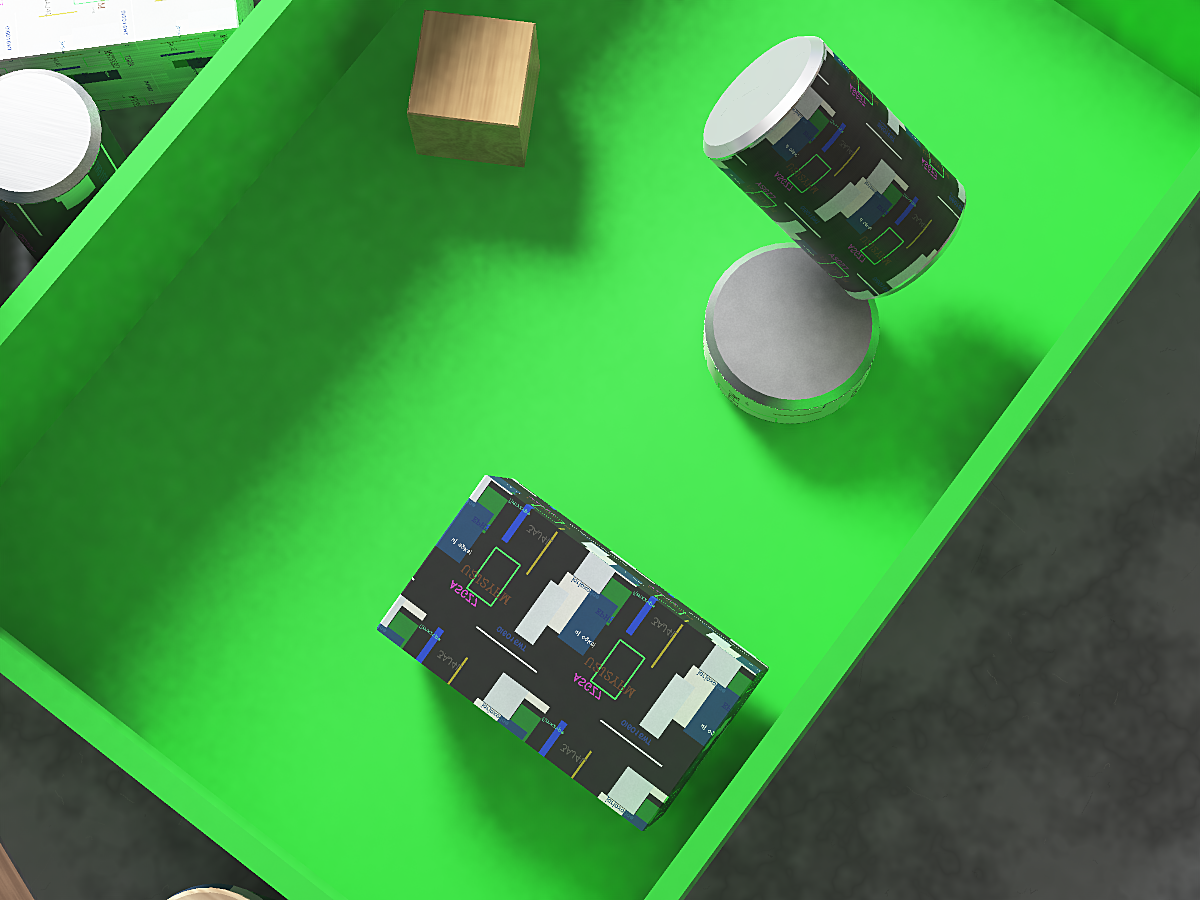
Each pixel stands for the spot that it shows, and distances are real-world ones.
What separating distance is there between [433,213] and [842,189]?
232mm

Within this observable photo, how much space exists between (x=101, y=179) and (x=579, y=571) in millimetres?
289

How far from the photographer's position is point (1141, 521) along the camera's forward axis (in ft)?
3.74

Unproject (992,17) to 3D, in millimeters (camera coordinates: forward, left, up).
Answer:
(1202, -202, 223)

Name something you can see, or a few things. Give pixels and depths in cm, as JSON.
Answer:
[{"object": "box", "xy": [572, 649], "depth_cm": 105.4}]

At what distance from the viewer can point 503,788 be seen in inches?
43.77

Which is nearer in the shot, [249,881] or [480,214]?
[249,881]

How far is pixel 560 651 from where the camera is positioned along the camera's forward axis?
1.05 m

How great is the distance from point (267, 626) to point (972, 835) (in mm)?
353

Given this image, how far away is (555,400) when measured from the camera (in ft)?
3.80

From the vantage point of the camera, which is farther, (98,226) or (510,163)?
(510,163)

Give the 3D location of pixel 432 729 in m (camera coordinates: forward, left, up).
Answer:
(1.119, 0.080, -0.134)

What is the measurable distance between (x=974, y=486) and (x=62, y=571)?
445mm

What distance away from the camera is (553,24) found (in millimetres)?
1205

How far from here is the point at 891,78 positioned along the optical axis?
1195mm

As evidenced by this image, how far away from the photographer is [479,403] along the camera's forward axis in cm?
115.7

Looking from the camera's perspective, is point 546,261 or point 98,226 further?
point 546,261

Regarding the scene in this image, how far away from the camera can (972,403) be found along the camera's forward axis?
1.15 meters
